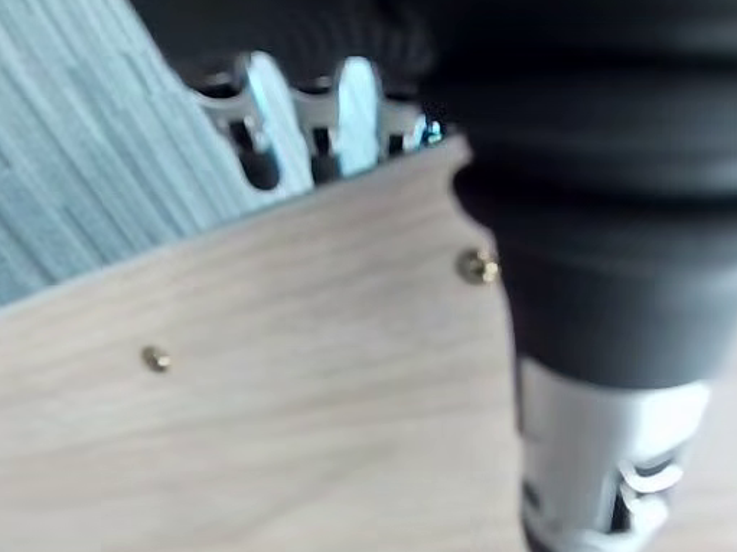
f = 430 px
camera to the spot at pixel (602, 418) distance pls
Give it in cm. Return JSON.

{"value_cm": 6.0}

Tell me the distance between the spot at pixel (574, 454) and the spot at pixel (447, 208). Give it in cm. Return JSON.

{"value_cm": 4.7}

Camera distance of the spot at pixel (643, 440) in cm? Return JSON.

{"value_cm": 6.0}

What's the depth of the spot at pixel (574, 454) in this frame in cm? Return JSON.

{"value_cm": 6.4}

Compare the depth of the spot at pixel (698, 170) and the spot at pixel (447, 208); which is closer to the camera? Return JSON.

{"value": "spot at pixel (698, 170)"}

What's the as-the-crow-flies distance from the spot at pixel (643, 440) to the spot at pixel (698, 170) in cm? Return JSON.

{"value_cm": 3.8}

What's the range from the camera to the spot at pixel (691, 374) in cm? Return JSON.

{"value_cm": 5.7}

